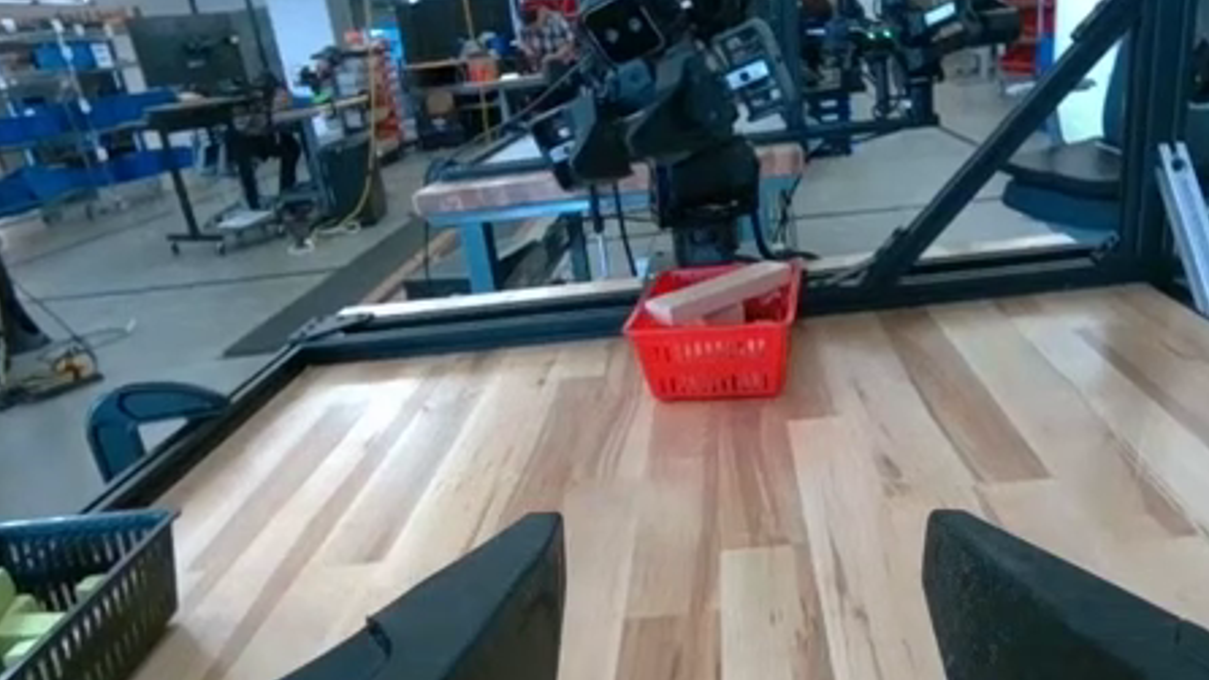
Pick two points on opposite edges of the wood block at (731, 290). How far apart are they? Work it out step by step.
Physical size ≈ 10.8 cm
Edges: (658, 316), (791, 270)
Size in the image = √((791 − 658)² + (316 − 270)²) = 141 px
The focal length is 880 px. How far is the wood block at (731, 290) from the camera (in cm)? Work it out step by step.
Depth = focal length × physical size ÷ size in the image = 880 × 10.8 ÷ 141 = 67.4 cm
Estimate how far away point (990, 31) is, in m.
1.625
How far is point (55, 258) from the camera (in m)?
4.577
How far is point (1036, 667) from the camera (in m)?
0.080
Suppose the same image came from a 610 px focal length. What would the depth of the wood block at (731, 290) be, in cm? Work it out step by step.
Depth = focal length × physical size ÷ size in the image = 610 × 10.8 ÷ 141 = 46.7 cm
